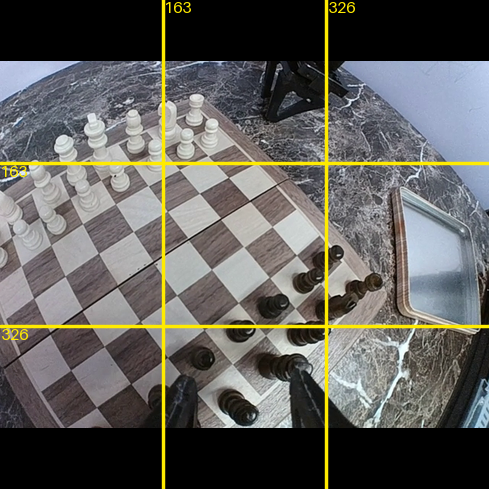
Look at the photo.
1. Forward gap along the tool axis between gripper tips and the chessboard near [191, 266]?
3.9 inches
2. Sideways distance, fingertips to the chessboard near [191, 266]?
Left by 1.4 inches
